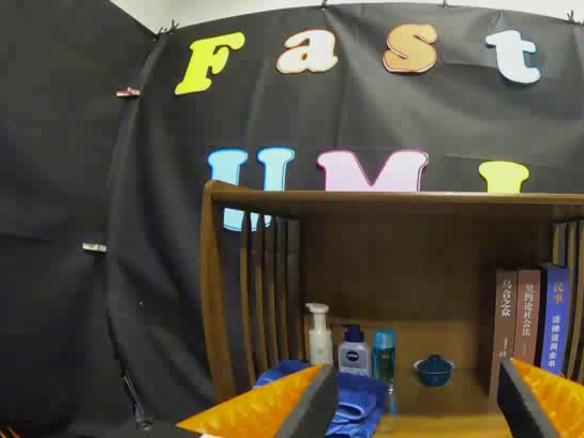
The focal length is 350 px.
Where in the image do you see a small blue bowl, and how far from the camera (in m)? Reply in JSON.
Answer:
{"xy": [433, 371], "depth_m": 0.528}

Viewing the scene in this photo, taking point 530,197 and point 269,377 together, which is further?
point 269,377

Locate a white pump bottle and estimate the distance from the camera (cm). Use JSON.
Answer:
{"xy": [318, 336], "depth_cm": 60.0}

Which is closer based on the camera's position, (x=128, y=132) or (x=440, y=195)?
(x=440, y=195)

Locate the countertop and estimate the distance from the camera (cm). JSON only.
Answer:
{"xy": [453, 420], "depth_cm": 40.6}

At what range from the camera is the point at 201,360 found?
48.95 inches

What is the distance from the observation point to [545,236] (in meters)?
0.573

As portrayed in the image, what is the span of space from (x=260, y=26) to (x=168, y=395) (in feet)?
6.150

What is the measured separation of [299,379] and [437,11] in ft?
5.356

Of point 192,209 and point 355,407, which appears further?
point 192,209

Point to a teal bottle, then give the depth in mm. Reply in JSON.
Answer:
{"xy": [384, 353], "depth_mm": 545}

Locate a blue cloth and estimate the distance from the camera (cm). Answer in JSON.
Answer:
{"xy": [357, 404], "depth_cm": 41.4}

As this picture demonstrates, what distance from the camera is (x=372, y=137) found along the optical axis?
1.110 m

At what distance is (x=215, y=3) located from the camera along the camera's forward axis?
159.9 centimetres

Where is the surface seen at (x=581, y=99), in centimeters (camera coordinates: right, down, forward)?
(101.5, -53.9, 89.5)

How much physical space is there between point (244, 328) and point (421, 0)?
163.5 centimetres

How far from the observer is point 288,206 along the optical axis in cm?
48.2

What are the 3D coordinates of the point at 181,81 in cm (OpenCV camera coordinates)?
(-54.6, -67.1, 141.7)

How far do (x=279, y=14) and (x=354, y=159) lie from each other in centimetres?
98.5

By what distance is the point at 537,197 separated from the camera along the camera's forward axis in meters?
0.304

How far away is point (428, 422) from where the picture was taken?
1.363ft

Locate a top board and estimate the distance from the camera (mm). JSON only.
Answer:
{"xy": [427, 200], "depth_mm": 355}

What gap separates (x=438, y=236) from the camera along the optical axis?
660mm
